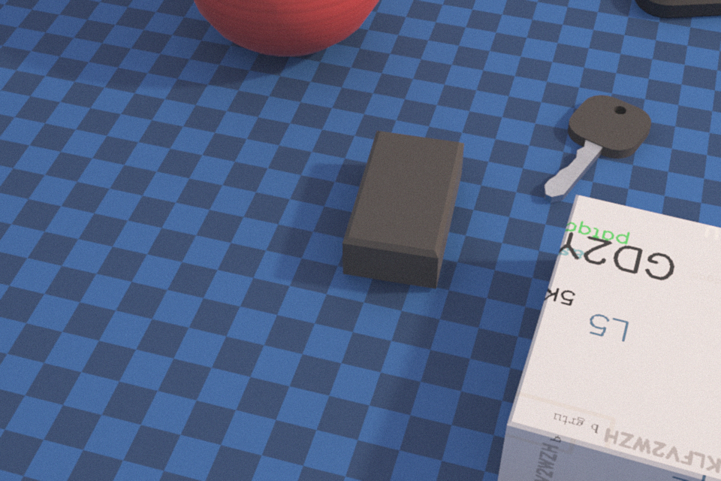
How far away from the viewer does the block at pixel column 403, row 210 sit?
313 mm.
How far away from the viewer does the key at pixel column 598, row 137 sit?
350 mm.
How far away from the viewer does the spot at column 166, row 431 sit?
283 mm.
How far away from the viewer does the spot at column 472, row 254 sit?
323 mm.
